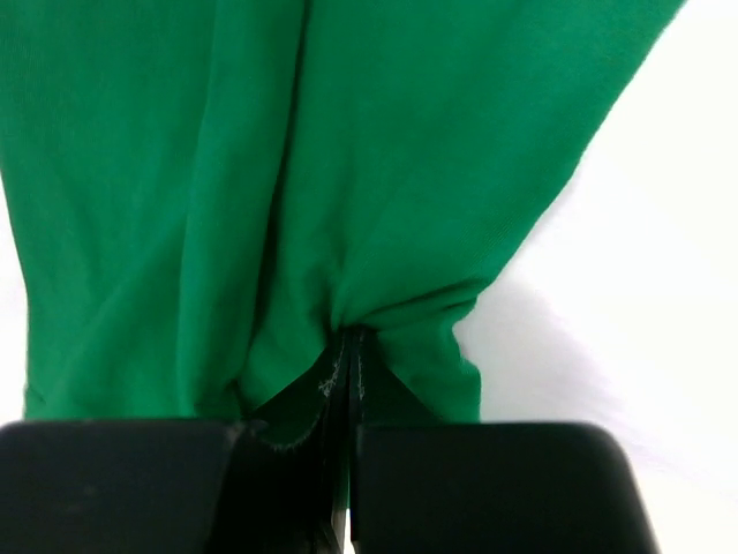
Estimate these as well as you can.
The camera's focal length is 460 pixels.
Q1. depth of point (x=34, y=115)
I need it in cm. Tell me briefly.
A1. It's about 14.4 centimetres away.

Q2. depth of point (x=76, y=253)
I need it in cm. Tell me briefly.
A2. It's about 16.0 centimetres away.

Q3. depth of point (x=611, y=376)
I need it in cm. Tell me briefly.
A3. It's about 13.1 centimetres away.

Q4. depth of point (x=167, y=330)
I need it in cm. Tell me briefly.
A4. It's about 15.4 centimetres away.

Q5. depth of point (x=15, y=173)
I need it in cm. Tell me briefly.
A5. It's about 15.2 centimetres away.

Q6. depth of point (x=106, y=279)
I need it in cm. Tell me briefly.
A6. It's about 15.7 centimetres away.

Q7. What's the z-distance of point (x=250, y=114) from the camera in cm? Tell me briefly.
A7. Estimated at 12.1 centimetres.

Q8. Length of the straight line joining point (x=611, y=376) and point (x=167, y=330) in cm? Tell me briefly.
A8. Just about 14.2 centimetres.

